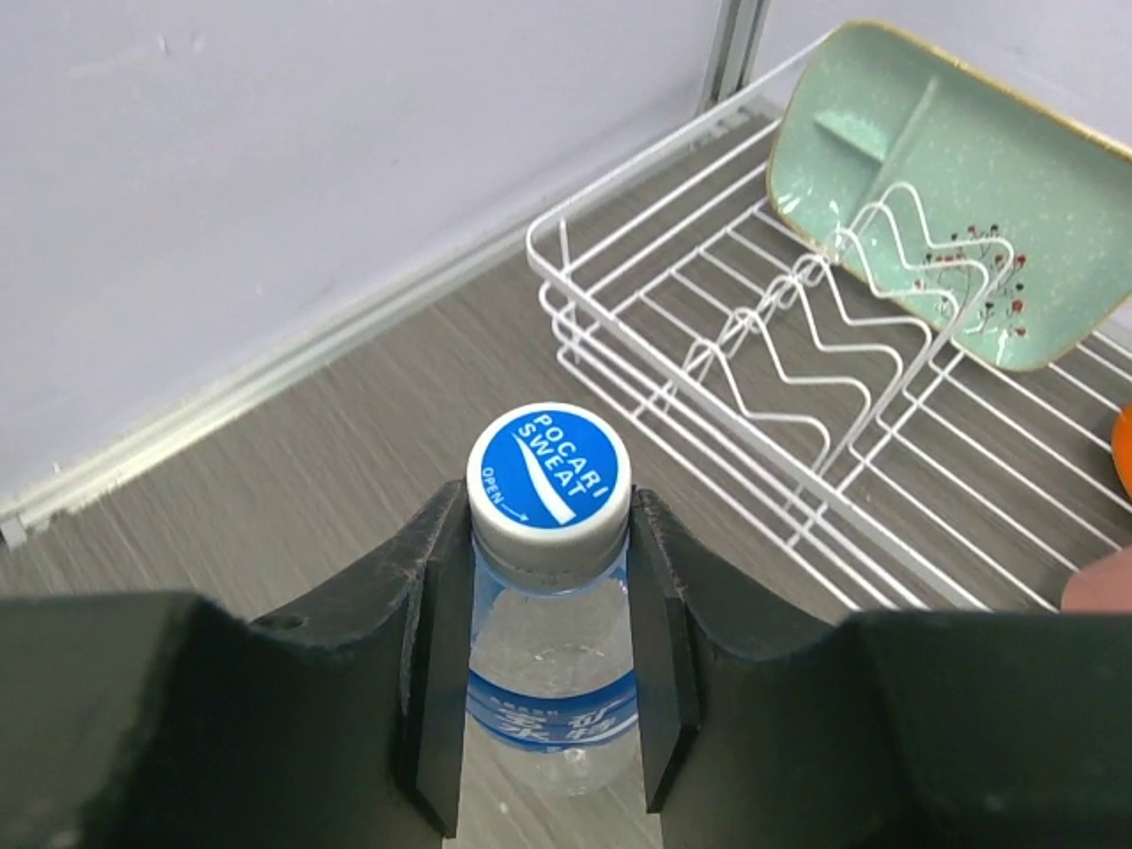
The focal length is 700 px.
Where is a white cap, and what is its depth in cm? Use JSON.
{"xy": [549, 464], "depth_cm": 12.3}
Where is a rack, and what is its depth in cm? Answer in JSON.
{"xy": [922, 476], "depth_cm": 39.1}
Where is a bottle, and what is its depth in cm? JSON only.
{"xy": [552, 688], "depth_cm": 15.6}
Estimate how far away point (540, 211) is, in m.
0.518
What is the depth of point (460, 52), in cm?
43.4
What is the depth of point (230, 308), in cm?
45.1
